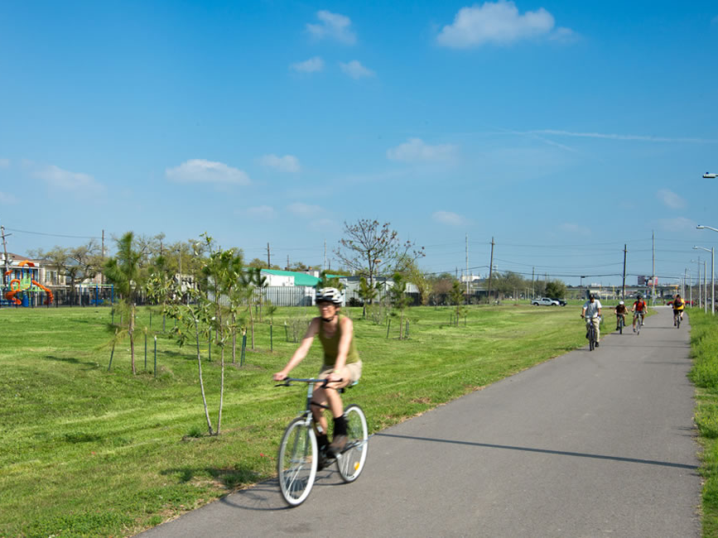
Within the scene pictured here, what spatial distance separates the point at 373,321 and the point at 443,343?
8.73 metres

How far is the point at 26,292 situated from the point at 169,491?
66.5m

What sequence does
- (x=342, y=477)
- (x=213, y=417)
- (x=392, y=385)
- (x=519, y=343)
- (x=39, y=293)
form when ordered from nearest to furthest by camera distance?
(x=342, y=477)
(x=213, y=417)
(x=392, y=385)
(x=519, y=343)
(x=39, y=293)

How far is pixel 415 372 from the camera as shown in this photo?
68.4ft

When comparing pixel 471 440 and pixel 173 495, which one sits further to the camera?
pixel 471 440

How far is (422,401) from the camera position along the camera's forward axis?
37.5ft

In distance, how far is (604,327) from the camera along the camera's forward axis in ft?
117

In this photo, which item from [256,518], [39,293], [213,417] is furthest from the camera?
[39,293]

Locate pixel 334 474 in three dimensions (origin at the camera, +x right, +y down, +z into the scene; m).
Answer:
(-0.24, 2.06, 6.59)

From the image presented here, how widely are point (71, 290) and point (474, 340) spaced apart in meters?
52.8

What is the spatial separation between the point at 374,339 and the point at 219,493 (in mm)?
27942

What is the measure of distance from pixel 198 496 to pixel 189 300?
672 cm

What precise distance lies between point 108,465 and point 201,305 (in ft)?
10.8

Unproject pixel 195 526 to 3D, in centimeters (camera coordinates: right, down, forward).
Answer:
(-124, 196, 503)

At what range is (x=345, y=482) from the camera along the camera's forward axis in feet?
20.4

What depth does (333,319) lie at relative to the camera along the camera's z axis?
19.7ft

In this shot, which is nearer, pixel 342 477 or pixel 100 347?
pixel 342 477

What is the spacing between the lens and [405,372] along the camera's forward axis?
69.1ft

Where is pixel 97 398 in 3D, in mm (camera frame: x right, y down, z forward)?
(-6307, 3130, 16052)

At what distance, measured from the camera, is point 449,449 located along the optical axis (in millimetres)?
7709

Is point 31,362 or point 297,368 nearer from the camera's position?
point 31,362

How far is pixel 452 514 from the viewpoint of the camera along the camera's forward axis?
17.5 feet

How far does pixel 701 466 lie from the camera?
270 inches
